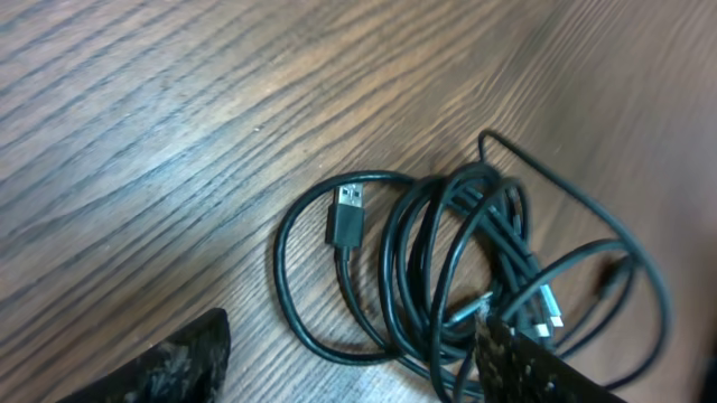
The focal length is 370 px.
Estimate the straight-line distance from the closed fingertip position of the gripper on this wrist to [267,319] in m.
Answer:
0.065

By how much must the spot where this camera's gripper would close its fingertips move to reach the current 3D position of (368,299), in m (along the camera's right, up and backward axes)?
(0.005, -0.011, -0.072)

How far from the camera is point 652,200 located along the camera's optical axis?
28.4 centimetres

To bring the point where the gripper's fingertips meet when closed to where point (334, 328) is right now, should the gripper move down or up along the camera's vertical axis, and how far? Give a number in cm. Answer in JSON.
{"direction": "down", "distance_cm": 2.1}

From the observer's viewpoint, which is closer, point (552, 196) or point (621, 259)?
point (552, 196)

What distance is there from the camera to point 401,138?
186 mm

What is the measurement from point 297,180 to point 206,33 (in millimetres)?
71

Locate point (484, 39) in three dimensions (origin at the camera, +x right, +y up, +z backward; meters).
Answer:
(0.076, 0.099, -0.221)

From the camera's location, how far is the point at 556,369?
0.064 meters

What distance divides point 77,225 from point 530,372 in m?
0.142

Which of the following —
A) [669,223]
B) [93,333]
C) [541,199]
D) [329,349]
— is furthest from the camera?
[669,223]

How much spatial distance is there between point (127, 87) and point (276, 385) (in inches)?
5.07

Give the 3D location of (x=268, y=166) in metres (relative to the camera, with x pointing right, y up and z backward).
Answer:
(-0.039, 0.015, -0.154)

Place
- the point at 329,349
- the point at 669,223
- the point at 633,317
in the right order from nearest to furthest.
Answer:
the point at 329,349 → the point at 633,317 → the point at 669,223

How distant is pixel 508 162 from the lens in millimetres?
218

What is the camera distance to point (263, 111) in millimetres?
156

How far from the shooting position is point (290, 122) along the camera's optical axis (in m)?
0.161

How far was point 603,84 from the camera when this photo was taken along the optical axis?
272mm

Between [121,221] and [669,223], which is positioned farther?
[669,223]

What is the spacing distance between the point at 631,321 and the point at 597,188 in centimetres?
9.7

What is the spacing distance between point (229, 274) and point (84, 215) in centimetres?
5.3

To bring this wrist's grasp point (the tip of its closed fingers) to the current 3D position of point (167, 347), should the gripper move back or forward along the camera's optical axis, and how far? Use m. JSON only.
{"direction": "back", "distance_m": 0.025}

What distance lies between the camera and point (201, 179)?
0.142m

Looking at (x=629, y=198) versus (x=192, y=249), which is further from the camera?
(x=629, y=198)

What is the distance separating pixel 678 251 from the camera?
0.291 m

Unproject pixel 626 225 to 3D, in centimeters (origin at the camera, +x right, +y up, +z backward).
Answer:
(19.6, -1.7, -26.4)

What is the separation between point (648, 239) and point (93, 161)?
1.146 feet
